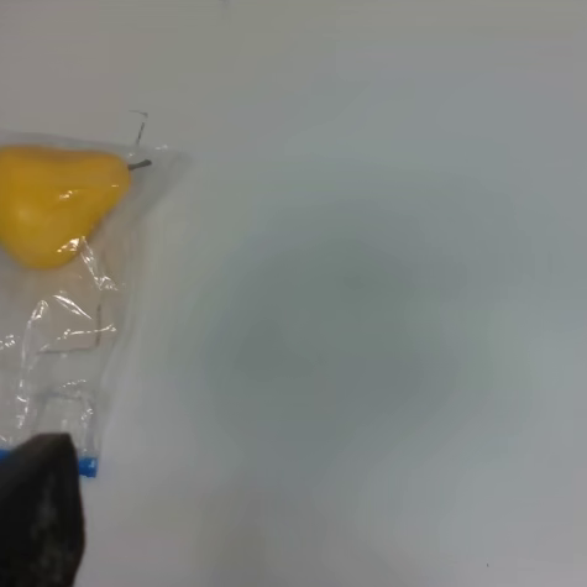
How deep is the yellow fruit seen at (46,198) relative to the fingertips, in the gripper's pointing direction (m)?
0.354 m

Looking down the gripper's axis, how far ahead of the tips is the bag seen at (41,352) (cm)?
31.2 cm

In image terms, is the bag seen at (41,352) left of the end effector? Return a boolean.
true

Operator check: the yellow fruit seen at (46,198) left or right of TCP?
left

